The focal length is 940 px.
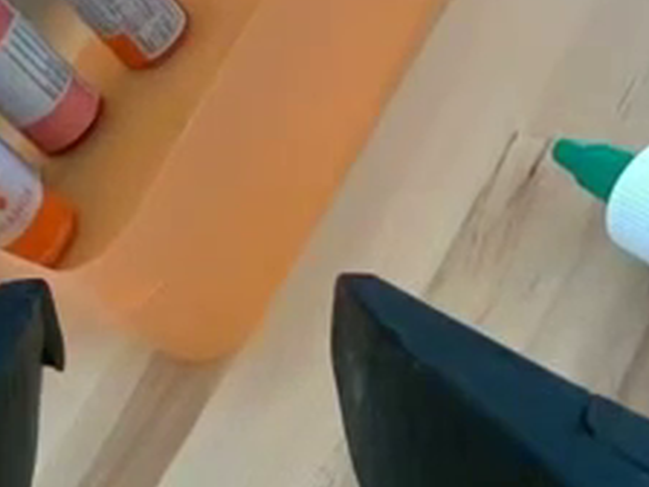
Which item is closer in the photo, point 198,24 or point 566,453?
point 566,453

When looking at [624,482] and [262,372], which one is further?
[262,372]

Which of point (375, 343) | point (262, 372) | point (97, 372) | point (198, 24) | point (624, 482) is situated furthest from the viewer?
point (198, 24)

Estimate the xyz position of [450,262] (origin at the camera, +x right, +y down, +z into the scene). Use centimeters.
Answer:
(3.1, 0.4, 26.0)

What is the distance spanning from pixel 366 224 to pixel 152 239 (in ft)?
0.24

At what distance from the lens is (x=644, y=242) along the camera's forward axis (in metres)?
0.21

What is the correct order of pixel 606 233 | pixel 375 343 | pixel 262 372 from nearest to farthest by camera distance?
pixel 375 343 → pixel 606 233 → pixel 262 372

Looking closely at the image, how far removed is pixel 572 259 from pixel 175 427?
115mm

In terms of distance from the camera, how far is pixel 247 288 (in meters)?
0.27

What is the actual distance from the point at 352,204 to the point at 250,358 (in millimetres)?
54

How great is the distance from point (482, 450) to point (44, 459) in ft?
0.78

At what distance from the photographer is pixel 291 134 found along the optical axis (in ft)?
0.86

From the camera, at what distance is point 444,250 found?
0.26 m

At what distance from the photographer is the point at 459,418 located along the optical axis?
0.08 m

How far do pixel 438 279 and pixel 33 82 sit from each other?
0.17 meters

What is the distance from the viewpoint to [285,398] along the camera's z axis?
261mm

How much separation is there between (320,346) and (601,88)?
0.10m

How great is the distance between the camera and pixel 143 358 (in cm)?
29.1

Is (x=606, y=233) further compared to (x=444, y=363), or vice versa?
(x=606, y=233)

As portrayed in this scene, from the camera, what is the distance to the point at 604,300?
237 mm

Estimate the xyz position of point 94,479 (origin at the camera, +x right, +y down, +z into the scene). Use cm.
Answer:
(-6.8, 6.9, 27.4)

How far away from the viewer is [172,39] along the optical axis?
372 millimetres

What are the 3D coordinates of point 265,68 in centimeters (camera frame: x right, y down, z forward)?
(-1.6, -4.5, 24.4)
